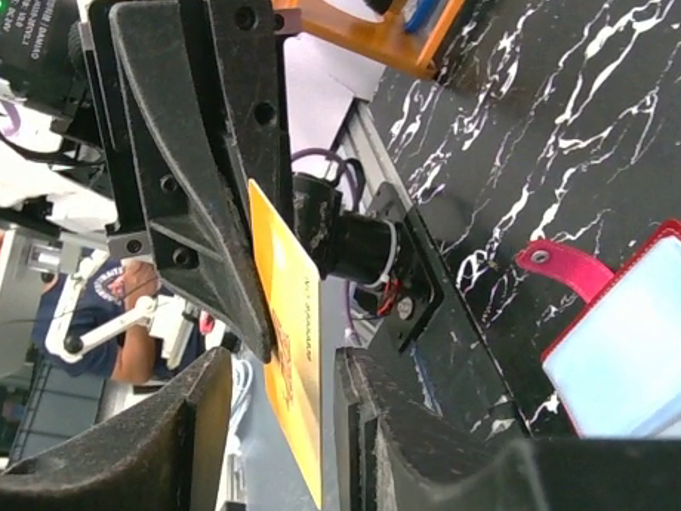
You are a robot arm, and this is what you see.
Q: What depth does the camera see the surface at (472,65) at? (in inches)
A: 20.4 inches
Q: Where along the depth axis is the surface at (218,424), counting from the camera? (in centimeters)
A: 11.2 centimeters
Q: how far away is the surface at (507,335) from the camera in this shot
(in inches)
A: 14.8 inches
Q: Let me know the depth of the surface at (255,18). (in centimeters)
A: 20.1 centimeters
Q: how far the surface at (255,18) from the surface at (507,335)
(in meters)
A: 0.257 meters
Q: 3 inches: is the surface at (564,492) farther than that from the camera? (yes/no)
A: no
